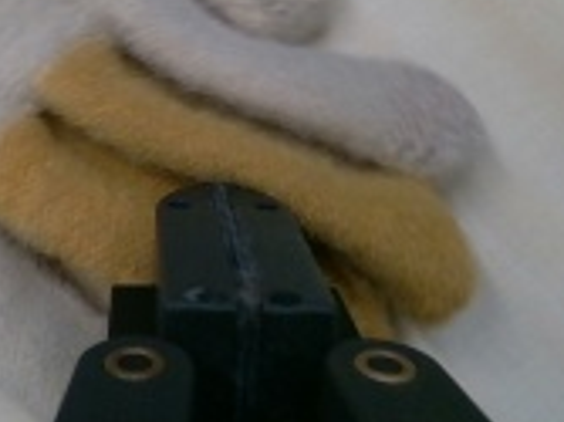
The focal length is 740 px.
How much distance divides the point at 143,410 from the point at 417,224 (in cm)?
4.7

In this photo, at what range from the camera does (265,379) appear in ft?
0.242

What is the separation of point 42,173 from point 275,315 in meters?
0.039

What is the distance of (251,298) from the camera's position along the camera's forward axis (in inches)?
2.93

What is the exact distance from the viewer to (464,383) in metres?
0.114

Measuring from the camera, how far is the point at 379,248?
0.310 feet

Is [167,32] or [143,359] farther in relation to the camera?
[167,32]

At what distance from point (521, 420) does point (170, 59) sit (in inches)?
2.85

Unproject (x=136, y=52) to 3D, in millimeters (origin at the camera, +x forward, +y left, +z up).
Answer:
(104, 21, 23)

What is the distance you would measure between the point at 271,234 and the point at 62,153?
30 millimetres

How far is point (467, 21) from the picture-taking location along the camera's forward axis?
5.41 inches

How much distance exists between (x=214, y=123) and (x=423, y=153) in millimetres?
28

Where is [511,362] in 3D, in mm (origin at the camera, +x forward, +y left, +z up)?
(118, -33, -22)

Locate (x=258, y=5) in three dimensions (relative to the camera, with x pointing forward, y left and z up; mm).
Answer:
(112, 4, 31)

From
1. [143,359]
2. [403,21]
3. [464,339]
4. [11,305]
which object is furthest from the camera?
[403,21]

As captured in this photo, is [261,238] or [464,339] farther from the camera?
[464,339]

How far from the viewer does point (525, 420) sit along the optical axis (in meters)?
0.115

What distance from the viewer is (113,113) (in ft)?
0.315

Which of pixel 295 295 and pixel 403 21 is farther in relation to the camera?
pixel 403 21

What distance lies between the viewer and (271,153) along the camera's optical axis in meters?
0.098

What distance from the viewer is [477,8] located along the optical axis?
13.9cm

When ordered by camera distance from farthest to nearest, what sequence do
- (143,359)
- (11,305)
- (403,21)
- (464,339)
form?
(403,21)
(464,339)
(11,305)
(143,359)
